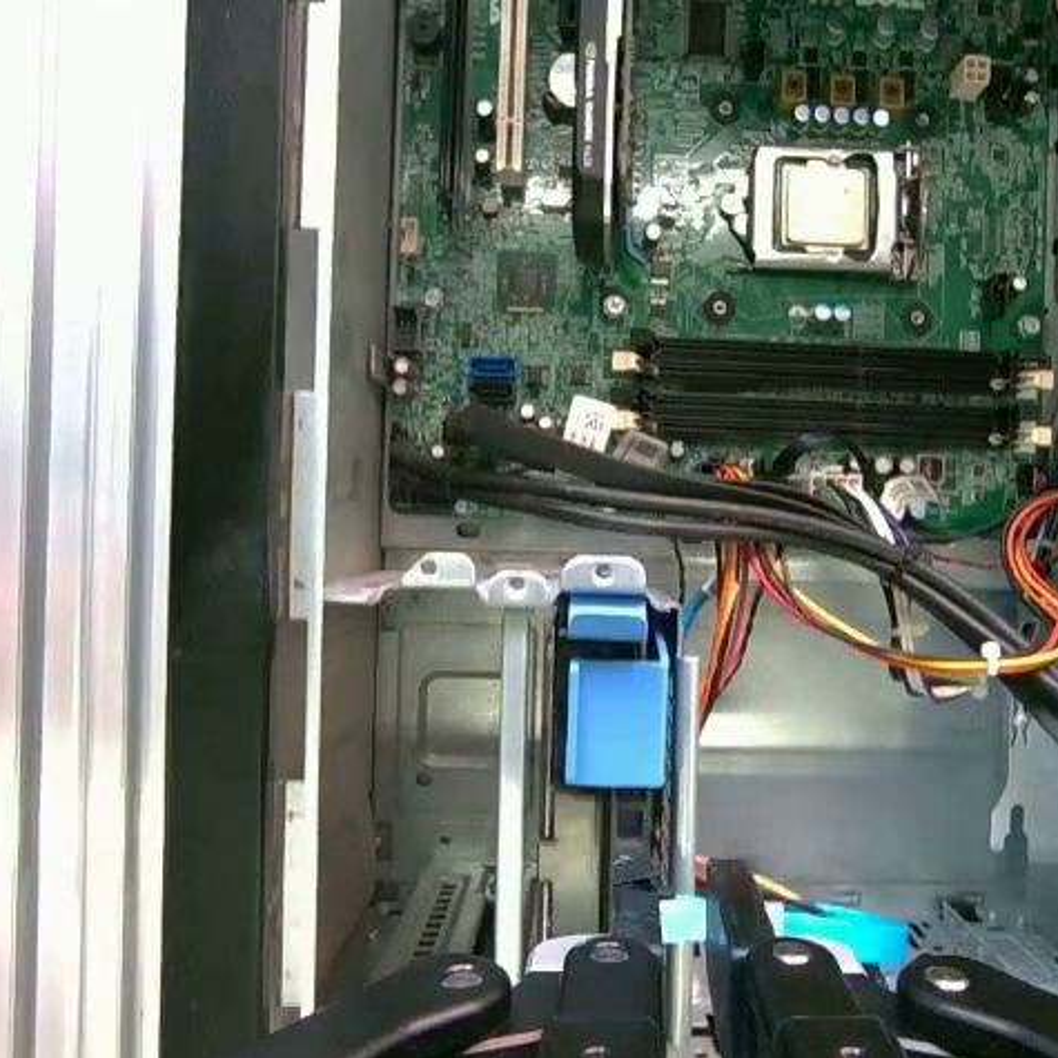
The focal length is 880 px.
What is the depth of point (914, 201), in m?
0.33
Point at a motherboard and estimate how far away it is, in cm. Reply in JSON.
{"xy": [702, 232], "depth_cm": 33.0}
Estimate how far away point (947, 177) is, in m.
0.34
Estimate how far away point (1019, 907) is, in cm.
34.2
